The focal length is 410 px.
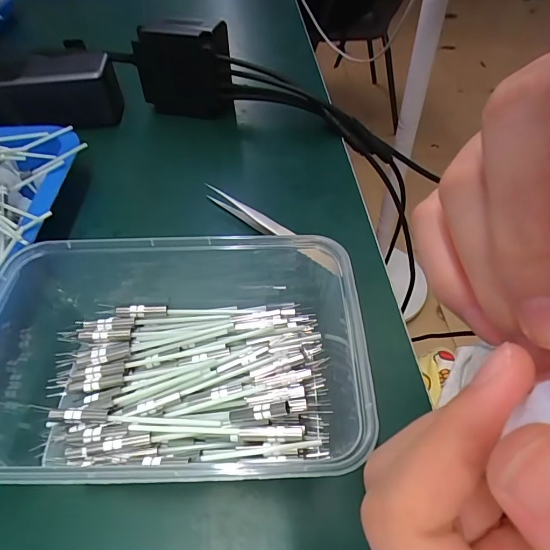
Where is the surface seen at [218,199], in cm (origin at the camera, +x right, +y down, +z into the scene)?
(-4.4, -5.9, 31.8)

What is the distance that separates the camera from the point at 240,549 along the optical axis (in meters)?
0.17

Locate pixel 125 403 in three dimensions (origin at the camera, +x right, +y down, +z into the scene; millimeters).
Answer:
(-73, 63, 202)

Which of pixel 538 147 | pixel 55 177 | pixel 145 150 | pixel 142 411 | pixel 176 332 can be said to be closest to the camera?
pixel 538 147

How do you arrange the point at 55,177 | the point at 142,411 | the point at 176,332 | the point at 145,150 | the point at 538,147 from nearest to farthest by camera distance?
the point at 538,147
the point at 142,411
the point at 176,332
the point at 55,177
the point at 145,150

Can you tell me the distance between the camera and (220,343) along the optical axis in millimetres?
221

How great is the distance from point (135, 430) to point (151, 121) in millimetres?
316

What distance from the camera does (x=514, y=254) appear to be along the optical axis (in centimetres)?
7.9

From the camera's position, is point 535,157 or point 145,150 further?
point 145,150

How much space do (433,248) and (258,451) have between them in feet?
0.40

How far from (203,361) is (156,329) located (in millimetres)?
34

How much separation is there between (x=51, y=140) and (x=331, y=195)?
0.23 m

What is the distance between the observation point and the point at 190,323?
22.9 cm

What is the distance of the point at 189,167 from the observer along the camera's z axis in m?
0.36

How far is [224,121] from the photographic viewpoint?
40.7cm

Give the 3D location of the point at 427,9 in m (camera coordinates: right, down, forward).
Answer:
(0.239, -0.416, 0.645)

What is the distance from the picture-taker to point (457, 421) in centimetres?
8.0

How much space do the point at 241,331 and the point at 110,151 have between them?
10.24 inches

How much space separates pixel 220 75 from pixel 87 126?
0.14 metres

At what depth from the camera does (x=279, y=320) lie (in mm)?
224

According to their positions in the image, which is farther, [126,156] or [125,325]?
[126,156]

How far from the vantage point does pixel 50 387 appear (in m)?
0.21
